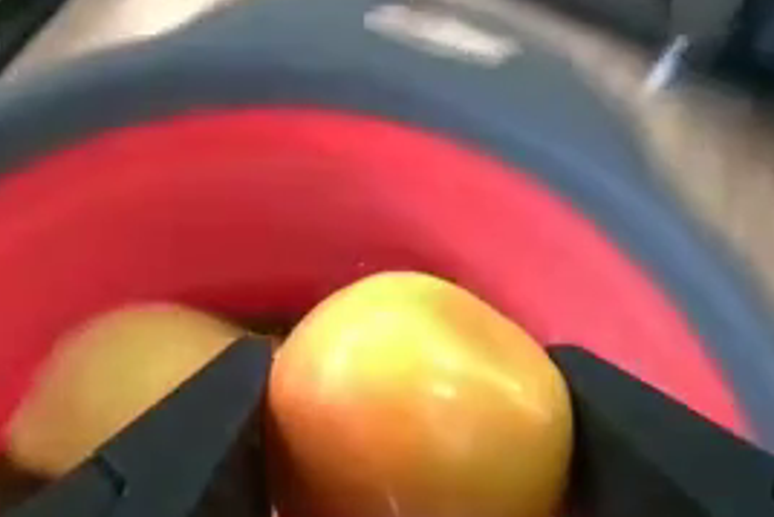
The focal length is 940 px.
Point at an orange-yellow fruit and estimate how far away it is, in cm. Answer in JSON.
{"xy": [417, 394], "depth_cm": 8.5}
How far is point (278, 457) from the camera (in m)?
0.092
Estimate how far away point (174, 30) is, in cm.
19.6
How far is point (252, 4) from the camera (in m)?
0.208
